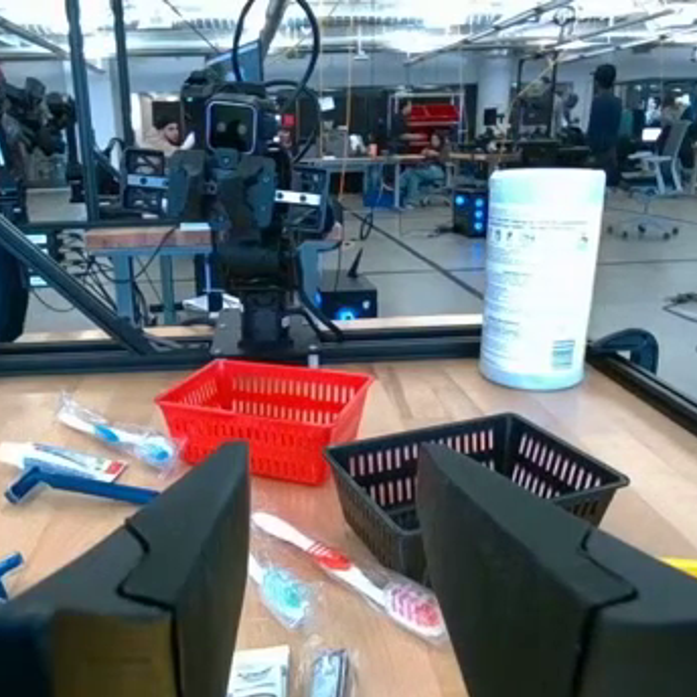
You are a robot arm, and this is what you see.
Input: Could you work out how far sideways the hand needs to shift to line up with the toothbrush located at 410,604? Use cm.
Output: Right 6.1 cm.
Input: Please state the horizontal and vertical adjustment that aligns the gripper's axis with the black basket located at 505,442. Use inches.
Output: Right 6.0 in / down 6.6 in.
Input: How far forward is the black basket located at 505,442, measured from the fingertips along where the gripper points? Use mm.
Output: Roughly 329 mm.
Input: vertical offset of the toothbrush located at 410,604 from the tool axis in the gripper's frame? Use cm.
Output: Down 19.6 cm.
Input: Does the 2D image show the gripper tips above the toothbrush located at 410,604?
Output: Yes.
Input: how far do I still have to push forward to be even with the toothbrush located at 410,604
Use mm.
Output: Roughly 194 mm.
